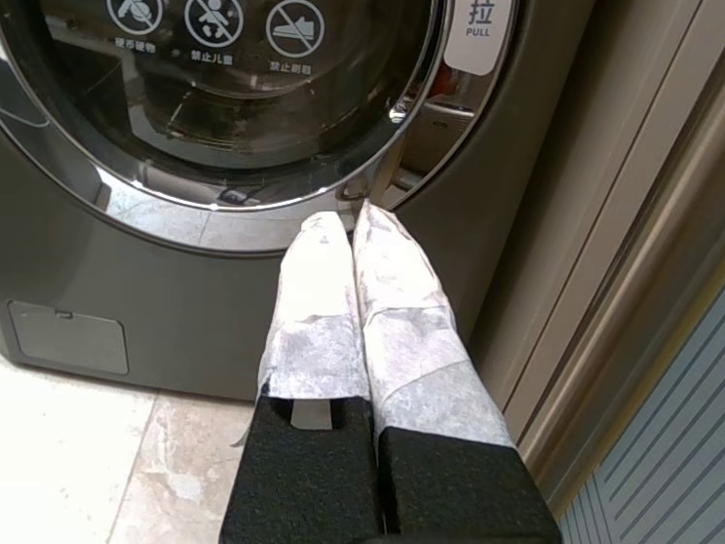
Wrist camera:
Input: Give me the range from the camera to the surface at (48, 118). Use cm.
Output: 61.6
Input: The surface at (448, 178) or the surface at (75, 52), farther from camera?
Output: surface at (448, 178)
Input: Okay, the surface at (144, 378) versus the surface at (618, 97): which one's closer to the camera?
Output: surface at (618, 97)
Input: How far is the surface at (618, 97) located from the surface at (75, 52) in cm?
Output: 53.7
